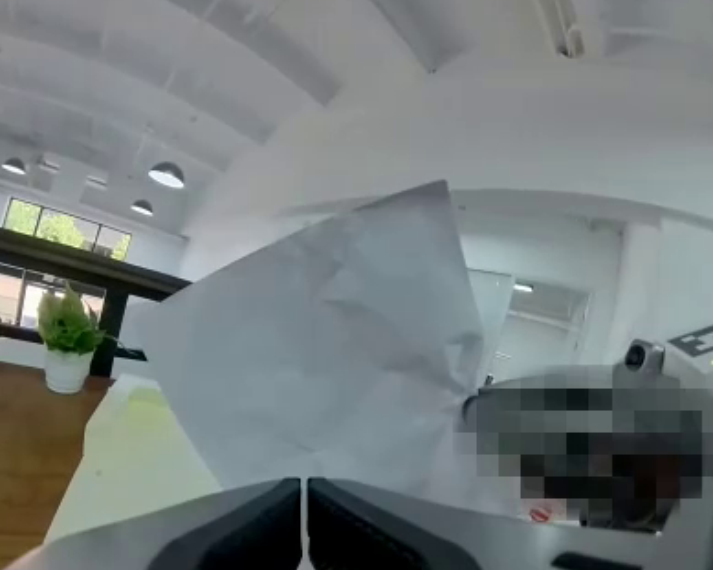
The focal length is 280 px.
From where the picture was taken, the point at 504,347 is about 3.850 m away.
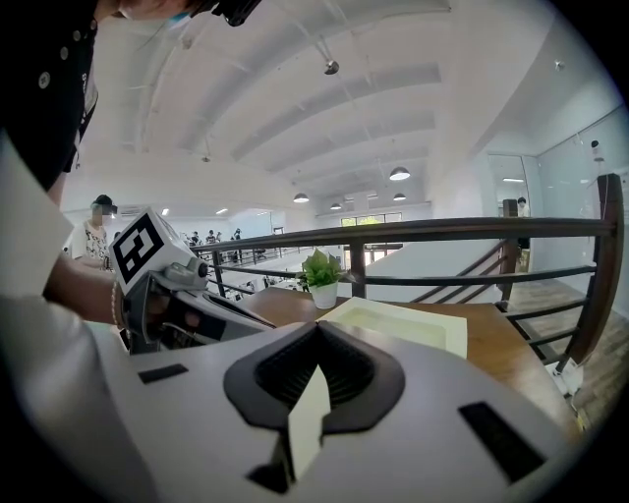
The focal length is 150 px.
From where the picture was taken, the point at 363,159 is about 4.148 m away.
